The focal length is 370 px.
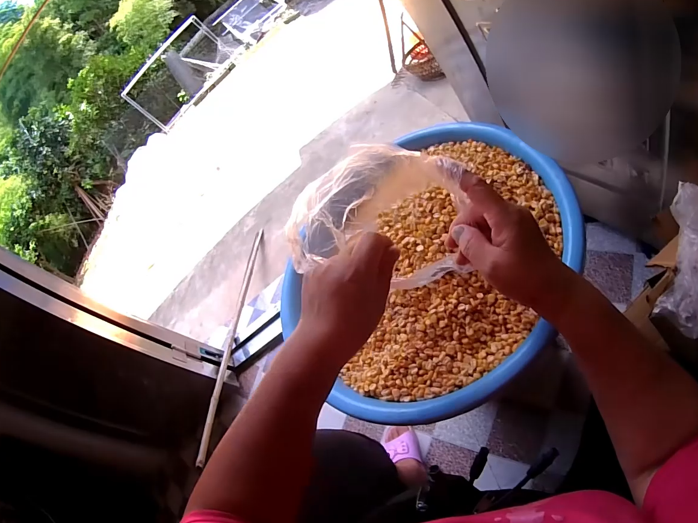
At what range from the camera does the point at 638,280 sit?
27.63 inches

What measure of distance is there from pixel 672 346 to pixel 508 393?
44.9cm

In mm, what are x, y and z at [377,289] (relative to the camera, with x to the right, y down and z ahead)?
(25, 25, 323)

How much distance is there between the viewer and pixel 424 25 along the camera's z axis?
0.748 meters

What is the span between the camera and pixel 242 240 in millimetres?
2298

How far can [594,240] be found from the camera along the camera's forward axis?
79.3 centimetres

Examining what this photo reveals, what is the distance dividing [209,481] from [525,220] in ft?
1.183

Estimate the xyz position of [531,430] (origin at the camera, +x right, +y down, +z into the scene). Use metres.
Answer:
(0.406, 0.372, 0.688)

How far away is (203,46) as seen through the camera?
21.971ft

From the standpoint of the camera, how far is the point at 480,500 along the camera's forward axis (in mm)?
310

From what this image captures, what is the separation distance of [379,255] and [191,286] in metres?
2.363

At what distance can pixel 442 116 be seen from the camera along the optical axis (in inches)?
68.54

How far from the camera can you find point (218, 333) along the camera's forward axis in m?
1.767

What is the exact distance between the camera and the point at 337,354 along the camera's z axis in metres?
0.316

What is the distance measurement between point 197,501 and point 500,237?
1.193ft

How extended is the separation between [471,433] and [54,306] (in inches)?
48.11

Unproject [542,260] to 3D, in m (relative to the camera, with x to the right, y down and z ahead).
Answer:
(0.152, -0.004, 0.264)
